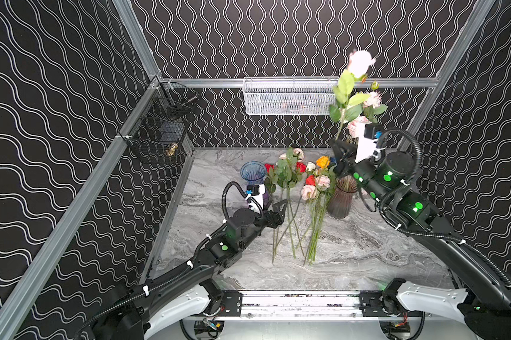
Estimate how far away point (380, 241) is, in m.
0.90
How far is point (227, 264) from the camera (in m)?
0.57
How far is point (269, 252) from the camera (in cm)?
87.3
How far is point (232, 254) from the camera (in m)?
0.58
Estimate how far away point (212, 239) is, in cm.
60.3
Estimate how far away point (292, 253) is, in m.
0.87
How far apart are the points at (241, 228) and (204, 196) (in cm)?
55.2
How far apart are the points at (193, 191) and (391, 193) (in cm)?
88.4
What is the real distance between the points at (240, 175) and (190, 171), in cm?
42.2
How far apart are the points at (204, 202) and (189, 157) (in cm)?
36.8
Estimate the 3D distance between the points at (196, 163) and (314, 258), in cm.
74.9
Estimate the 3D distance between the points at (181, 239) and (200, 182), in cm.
29.0
